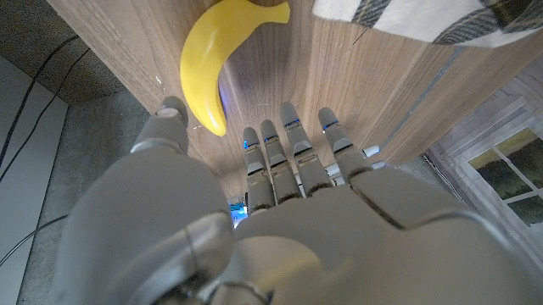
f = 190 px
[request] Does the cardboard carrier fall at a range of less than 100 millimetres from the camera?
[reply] Not in this picture
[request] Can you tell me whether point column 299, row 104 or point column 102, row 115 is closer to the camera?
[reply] Point column 299, row 104
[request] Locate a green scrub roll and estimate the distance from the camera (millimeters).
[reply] Not in the image
